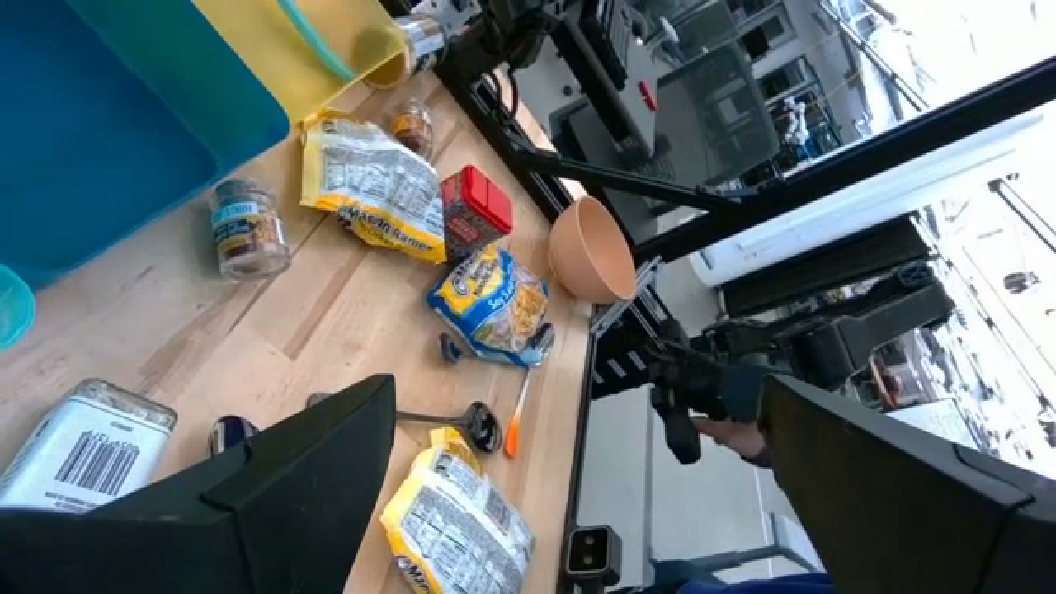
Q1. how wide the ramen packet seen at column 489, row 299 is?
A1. My estimate is 4.1 in.

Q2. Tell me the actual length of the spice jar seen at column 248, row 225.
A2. That's around 2.4 in.

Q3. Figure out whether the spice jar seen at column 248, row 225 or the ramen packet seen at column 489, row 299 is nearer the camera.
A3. The spice jar, by the look of it.

